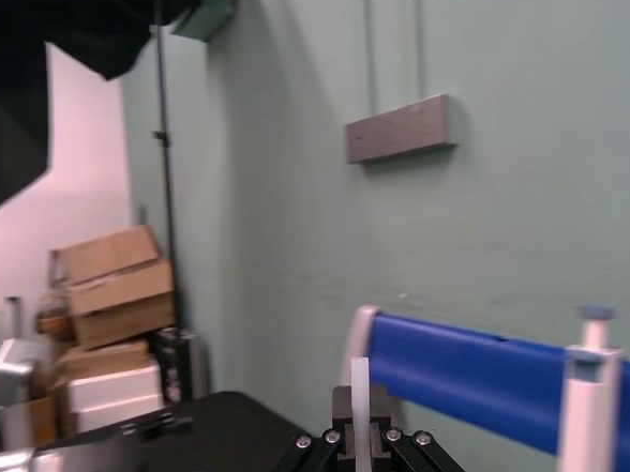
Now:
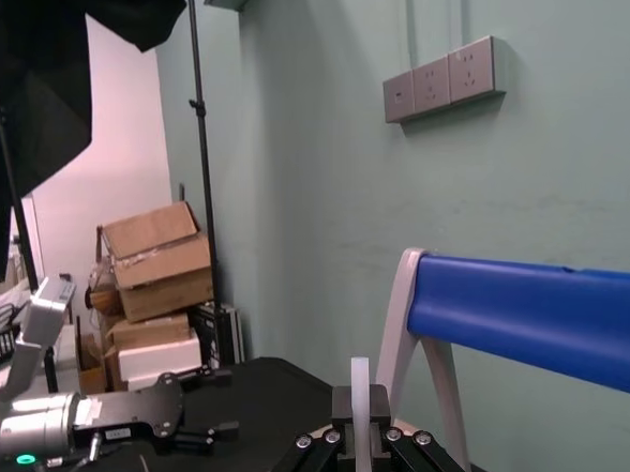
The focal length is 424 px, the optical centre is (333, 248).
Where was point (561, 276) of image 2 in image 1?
[494, 345]
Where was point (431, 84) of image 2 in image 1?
[389, 131]
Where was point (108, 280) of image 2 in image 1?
[61, 305]
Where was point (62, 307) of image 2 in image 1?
[25, 369]
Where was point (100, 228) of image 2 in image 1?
[55, 252]
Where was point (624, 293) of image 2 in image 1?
[544, 365]
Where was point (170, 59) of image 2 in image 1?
[136, 84]
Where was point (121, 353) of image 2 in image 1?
[73, 383]
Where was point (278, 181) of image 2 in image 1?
[241, 210]
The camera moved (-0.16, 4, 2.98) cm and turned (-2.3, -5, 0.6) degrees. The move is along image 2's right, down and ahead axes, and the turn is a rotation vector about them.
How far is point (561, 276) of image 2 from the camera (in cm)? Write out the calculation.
Match in image 1: (494, 345)
Lens distortion: small
Without the rotation = (494, 345) rotated by (2.3, 5, -0.6) degrees = (537, 329)
Shift in y = 329 − 276 = 53 px
Pixels from centre = 329 − 248 = 81 px
Depth = (focal length × move down − pixels from centre × move ahead) ÷ shift = (424 × 4 − 81 × 2.98) ÷ 53 = (1696 − 241.38) ÷ 53 = 1454.62 ÷ 53 = 27.4 cm
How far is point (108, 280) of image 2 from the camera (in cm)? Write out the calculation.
Match in image 1: (61, 305)
Lens distortion: small
Without the rotation = (61, 305) rotated by (2.3, 5, -0.6) degrees = (112, 288)
Shift in y = 288 − 280 = 8 px, too small to triangulate
Depth by eye ≈ 199.3 cm
